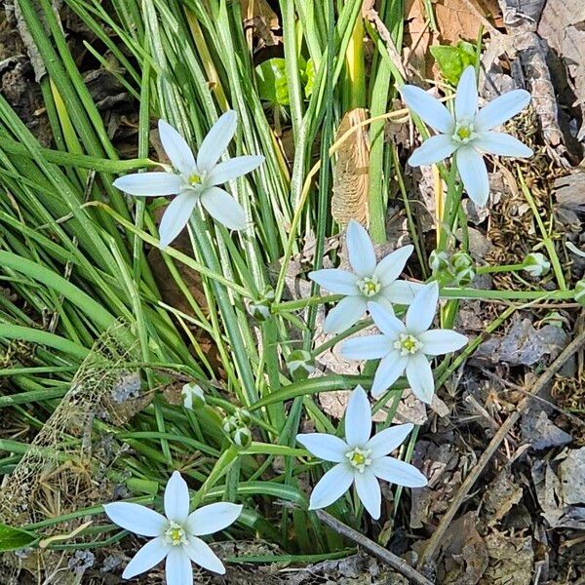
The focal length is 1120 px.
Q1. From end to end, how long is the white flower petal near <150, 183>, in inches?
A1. roughly 0.7 inches

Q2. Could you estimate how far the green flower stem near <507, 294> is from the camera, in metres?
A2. roughly 0.281 metres

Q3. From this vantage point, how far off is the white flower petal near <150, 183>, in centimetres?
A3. roughly 29.4 centimetres

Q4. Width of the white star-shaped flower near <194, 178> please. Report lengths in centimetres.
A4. roughly 3.4 centimetres

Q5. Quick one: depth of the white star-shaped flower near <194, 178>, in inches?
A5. roughly 11.5 inches

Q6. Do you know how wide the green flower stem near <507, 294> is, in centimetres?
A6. roughly 0.2 centimetres

